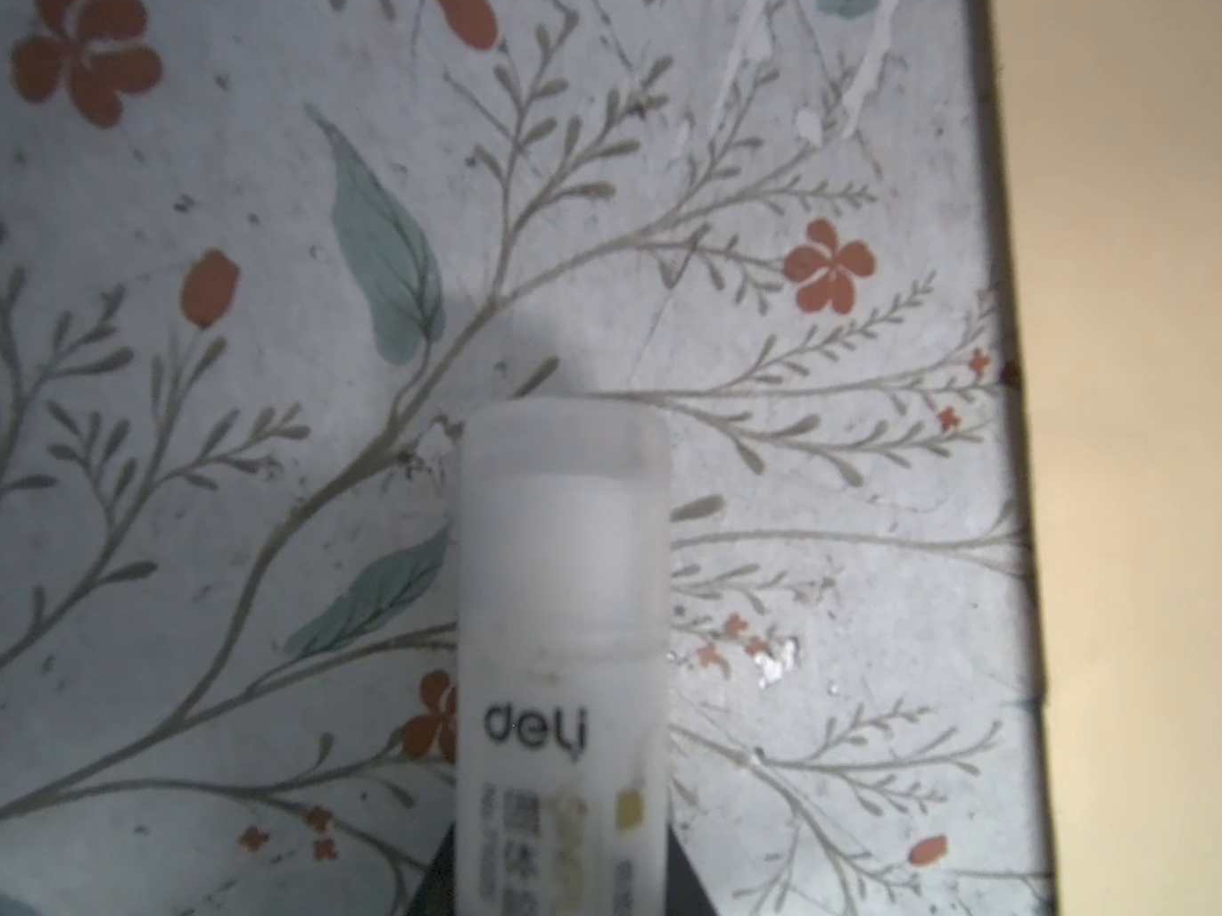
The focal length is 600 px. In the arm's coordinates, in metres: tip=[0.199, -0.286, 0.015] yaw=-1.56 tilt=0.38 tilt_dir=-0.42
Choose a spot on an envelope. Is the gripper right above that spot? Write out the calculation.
Envelope: pixel (1183, 91)
Spot straight below the gripper: (551, 857)
Offset right in the picture ≈ 0.107 m
Offset up in the picture ≈ 0.115 m
Picture right, in the arm's axes = (cos(yaw), sin(yaw)) = (cos(-1.56), sin(-1.56)) = (0.011, -1.000)
Picture up, in the arm's axes = (-sin(yaw), cos(yaw)) = (1.000, 0.011)
Move = offset right * picture right + offset up * picture up = 0.107 * (0.011, -1.000) + 0.115 * (1.000, 0.011) = (0.116, -0.106) m
Goal = tip + move = (0.199, -0.286) + (0.116, -0.106) = (0.315, -0.392) m
Distance to move = sqrt(0.116^2 + (-0.106)^2) = 0.157 m
Lined up (within 0.02 m)? 0.157 >= 0.02, so no
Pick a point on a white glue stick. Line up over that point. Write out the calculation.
White glue stick: pixel (576, 878)
Spot straight below the gripper: (551, 857)
Offset right in the picture ≈ -0.003 m
Offset up in the picture ≈ 0.018 m, after correcting for the viewing angle (in raw pixels, the point is below the landing spot)
Picture right, in the arm's axes = (cos(yaw), sin(yaw)) = (cos(-1.56), sin(-1.56)) = (0.011, -1.000)
Picture up, in the arm's axes = (-sin(yaw), cos(yaw)) = (1.000, 0.011)
Move = offset right * picture right + offset up * picture up = -0.003 * (0.011, -1.000) + 0.018 * (1.000, 0.011) = (0.018, 0.003) m
Goal = tip + move = (0.199, -0.286) + (0.018, 0.003) = (0.217, -0.283) m
Distance to move = sqrt(0.018^2 + 0.003^2) = 0.018 m
Already lined up (within 0.02 m)? 0.018 < 0.02, so yes
